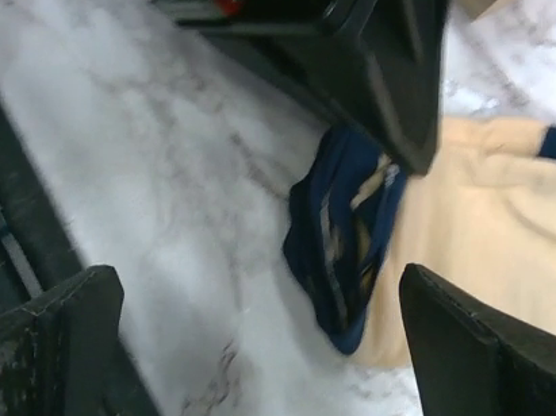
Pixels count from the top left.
### From the camera, how far is the point at x=18, y=7? I need it in inches.
around 7.4 inches

### What's the distance to the point at x=310, y=131 from the camera position? I need it in inches.
around 7.7 inches

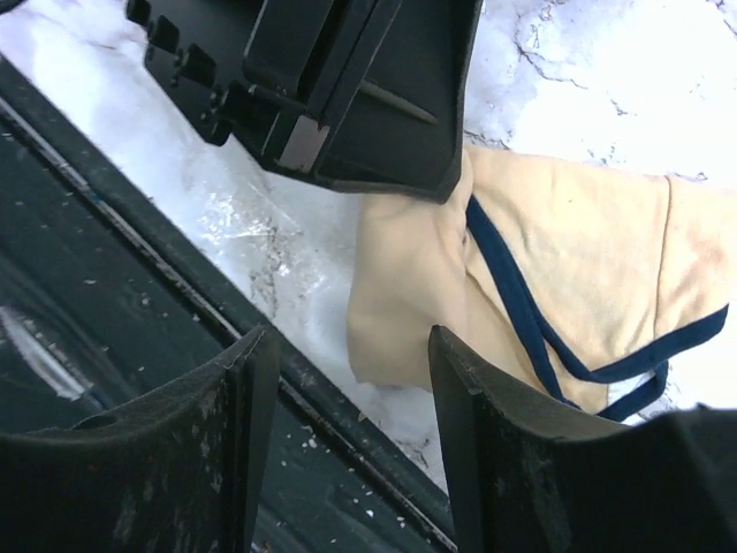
### From the camera, how far is the point at x=69, y=396? I need it in inches.
around 8.0 inches

### What's the distance to the point at x=563, y=85 from the camera position? I need it in inches.
around 6.7 inches

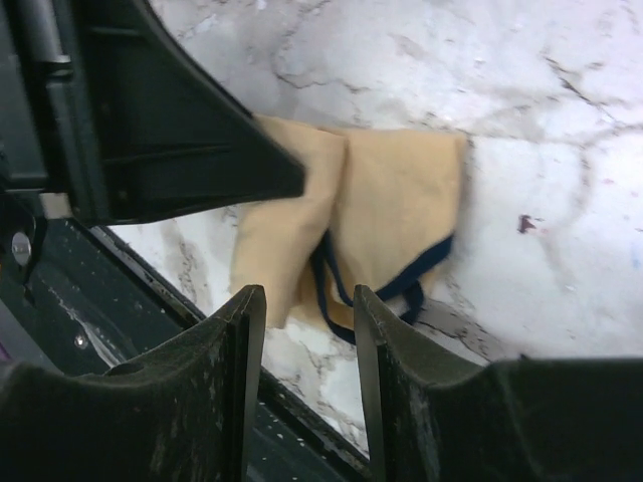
### From the camera, how far is the point at x=204, y=264? I need it in inches.
around 9.6 inches

### What's the distance to the point at x=501, y=421 from the camera position? I need it in inches.
around 1.3 inches

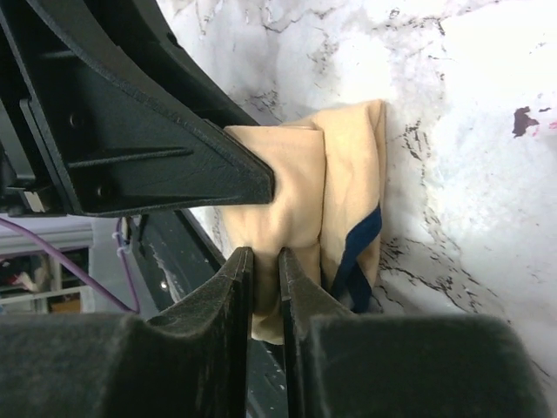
### From the camera, how far is the point at x=515, y=184? I need it in inches.
around 3.7 inches

### What's the distance to the point at x=426, y=122 from the camera position? I need it in inches.
around 4.5 inches

